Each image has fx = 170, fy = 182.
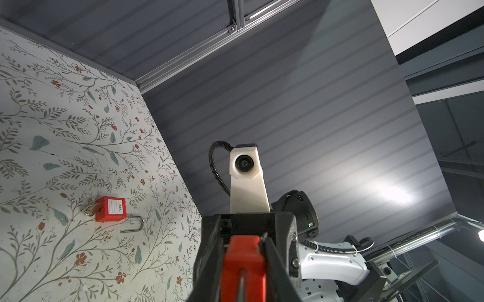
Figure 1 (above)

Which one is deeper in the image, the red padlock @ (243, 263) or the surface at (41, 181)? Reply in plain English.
The farther one is the surface at (41, 181).
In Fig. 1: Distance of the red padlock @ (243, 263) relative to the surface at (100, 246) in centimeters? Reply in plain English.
About 33.9 centimetres, straight-line.
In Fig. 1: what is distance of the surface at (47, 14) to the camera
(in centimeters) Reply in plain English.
Approximately 34.6 centimetres.
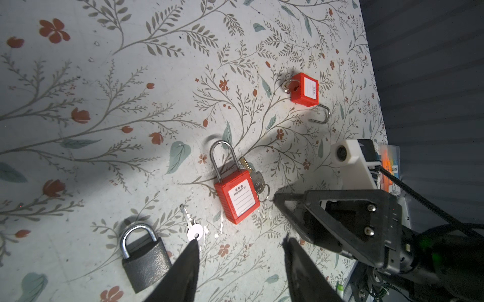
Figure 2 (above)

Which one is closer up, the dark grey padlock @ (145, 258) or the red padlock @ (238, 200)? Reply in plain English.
That would be the dark grey padlock.
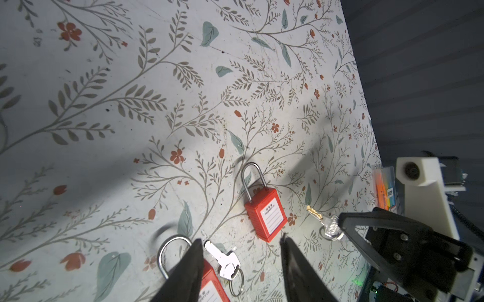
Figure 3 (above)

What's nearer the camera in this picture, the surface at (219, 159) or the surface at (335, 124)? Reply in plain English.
That would be the surface at (219, 159).
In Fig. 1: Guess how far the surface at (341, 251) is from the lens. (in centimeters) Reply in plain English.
It's about 35.5 centimetres away.
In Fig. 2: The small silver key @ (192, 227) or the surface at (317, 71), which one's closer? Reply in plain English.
Closer: the small silver key @ (192, 227)
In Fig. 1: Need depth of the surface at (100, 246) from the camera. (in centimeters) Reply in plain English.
About 29.0 centimetres from the camera.
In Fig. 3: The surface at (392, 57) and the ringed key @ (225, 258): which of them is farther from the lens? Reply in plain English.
I think the surface at (392, 57).
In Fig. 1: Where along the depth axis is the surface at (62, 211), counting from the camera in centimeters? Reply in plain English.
I'd say 26.2 centimetres.
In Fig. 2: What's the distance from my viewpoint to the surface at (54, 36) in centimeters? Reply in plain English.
Somewhere near 12.8 centimetres.
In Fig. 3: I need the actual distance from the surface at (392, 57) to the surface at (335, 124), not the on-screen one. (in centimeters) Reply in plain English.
I'd say 25.4 centimetres.
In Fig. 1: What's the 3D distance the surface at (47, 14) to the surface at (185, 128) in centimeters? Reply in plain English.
Somewhere around 43.5 centimetres.
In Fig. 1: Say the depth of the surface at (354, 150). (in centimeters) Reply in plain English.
That's 68.0 centimetres.
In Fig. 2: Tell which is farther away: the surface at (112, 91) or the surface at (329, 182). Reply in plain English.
The surface at (329, 182) is deeper.
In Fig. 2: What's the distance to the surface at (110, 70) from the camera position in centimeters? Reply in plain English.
14.6 centimetres or so.
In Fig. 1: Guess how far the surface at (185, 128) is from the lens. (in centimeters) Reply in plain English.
71.1 centimetres, roughly.
